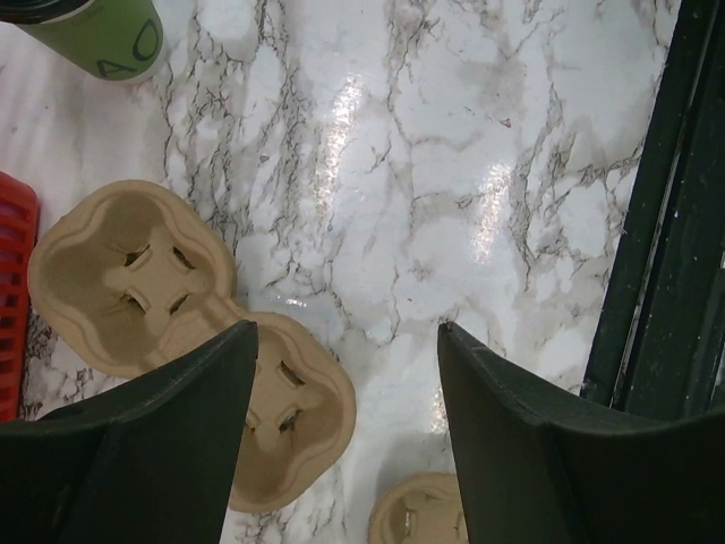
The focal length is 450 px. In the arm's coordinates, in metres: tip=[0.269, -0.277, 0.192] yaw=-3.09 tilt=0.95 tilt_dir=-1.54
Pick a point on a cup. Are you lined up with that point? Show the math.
Cup: at (111, 39)
Where the gripper would land if lowered vertically: (351, 322)
Gap right in the picture ≈ -0.143 m
Gap up in the picture ≈ 0.170 m
Picture right, in the arm's axes = (cos(yaw), sin(yaw)) = (cos(-3.09), sin(-3.09)) = (-0.999, -0.052)
Picture up, in the arm's axes = (-sin(yaw), cos(yaw)) = (0.052, -0.999)
Move = gap right × picture right + gap up × picture up = -0.143 × (-0.999, -0.052) + 0.170 × (0.052, -0.999) = (0.152, -0.162) m
New position = tip + move = (0.269, -0.277) + (0.152, -0.162) = (0.421, -0.439) m
Distance to move = √(0.152² + (-0.162)²) = 0.222 m
Lined up (within 0.02 m)? 0.222 ≥ 0.02, so no
